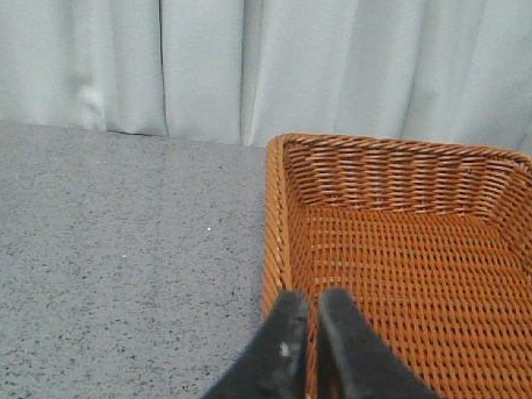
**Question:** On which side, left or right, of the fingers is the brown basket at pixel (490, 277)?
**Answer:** right

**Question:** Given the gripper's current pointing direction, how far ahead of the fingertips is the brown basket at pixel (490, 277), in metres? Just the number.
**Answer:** 0.278

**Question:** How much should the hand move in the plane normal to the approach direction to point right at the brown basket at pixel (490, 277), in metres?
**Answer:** right 0.136 / down 0.134

